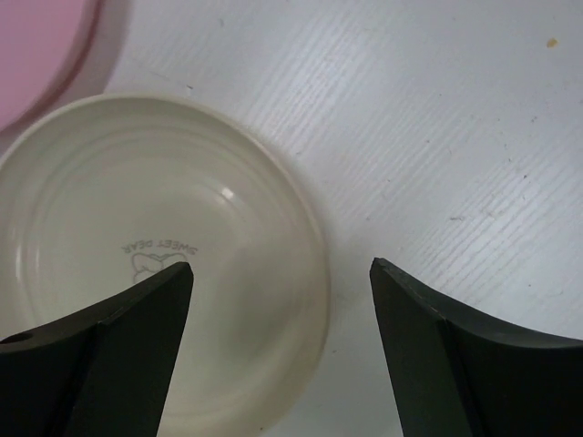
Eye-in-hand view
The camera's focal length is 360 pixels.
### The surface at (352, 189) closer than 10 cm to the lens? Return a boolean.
False

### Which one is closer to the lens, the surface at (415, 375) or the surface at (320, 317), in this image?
That's the surface at (415, 375).

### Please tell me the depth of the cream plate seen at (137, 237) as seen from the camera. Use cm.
Around 20.7 cm.

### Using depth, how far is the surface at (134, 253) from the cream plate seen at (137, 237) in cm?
Around 1.0 cm, point to point.

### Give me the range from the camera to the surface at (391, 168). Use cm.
Close to 18.4 cm.

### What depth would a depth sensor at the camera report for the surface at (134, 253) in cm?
The depth is 20.9 cm.

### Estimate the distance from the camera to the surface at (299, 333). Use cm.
The surface at (299, 333) sits about 20.3 cm away.

